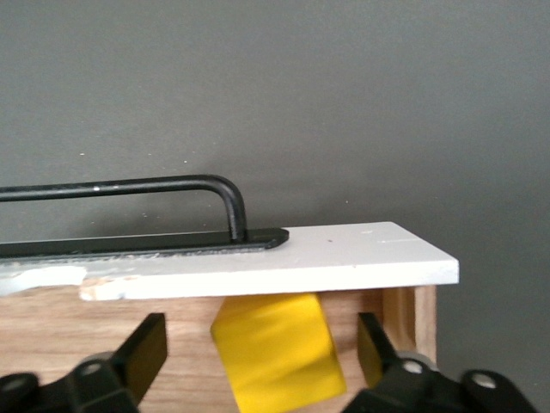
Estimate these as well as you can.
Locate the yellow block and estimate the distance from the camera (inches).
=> (276, 353), 6 in
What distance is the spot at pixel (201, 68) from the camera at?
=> 11 in
